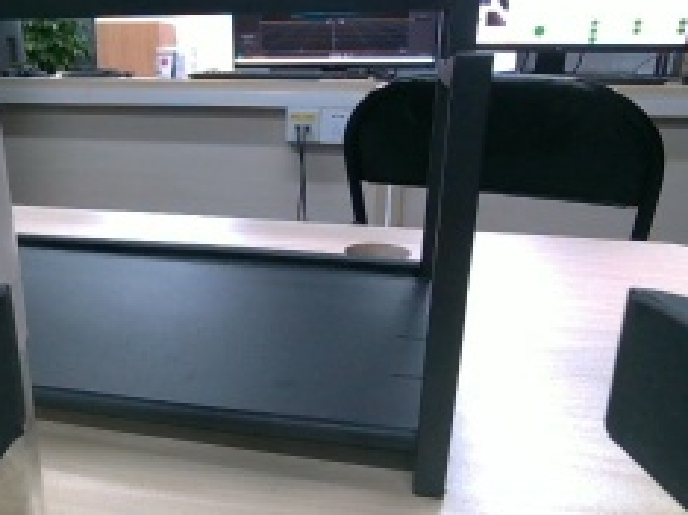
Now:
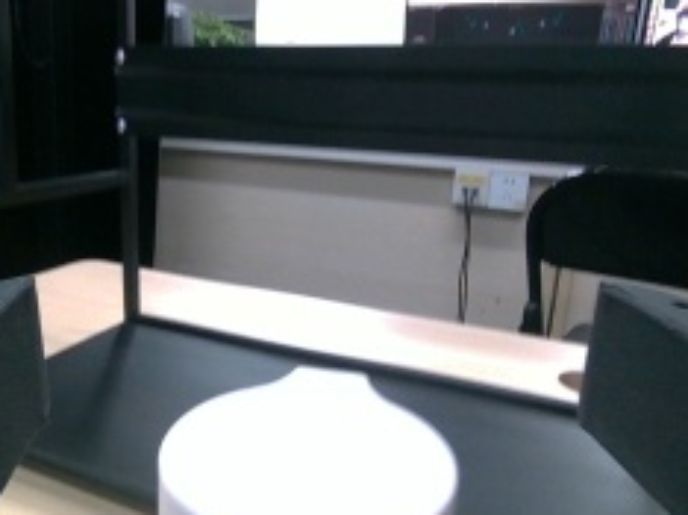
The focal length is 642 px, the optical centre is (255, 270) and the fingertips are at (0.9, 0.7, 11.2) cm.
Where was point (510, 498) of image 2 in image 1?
[276, 331]
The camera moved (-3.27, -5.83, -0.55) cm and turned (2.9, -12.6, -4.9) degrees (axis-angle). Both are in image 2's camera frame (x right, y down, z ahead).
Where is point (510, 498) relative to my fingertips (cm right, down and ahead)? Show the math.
Match in image 1: (276, 331)
Lens distortion: small
Corrected for the turn = (276, 331) rotated by (-2.9, 12.6, 4.9) degrees = (414, 374)
Parallax in y = 374 − 498 = -124 px
Pixels from centre = 374 − 270 = 104 px
Depth = (focal length × move down − pixels from centre × move ahead) / parallax = (642 × (-5.83) − 104 × (-0.55)) / (-124) = (-3742.86 − (-57.2)) / (-124) = -3685.66 / (-124) = 29.7 cm
Right of the camera = (x − centre x) × depth / focal length = (510 − 255) × 29.7 / 642 = 11.8 cm
Down from the camera = (y − centre y) × depth / focal length = (498 − 270) × 29.7 / 642 = 10.5 cm
Offset = (right, down, depth) − fingertips = (11.8, 10.5, 29.7) − (0.9, 0.7, 11.2) = (10.9, 9.8, 18.5) cm
If I closed now, would that point be between the fingertips? no
